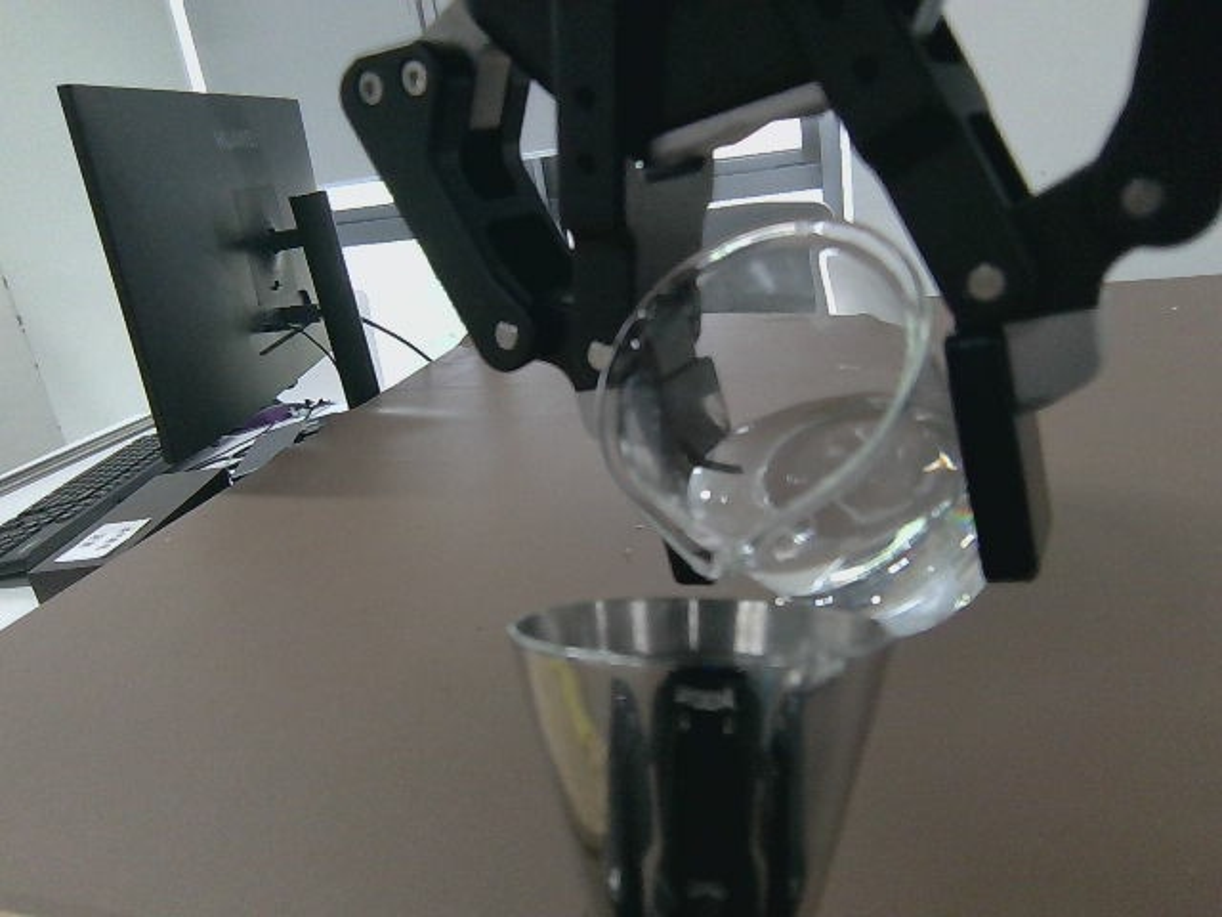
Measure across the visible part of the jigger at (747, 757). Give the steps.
Actual size ≈ 4.7 cm
Opposite edges: (550, 757), (858, 757)
Size in the image = 858 - 550 = 308 px
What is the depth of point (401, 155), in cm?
16.2
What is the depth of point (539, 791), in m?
0.375
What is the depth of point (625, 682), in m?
0.123
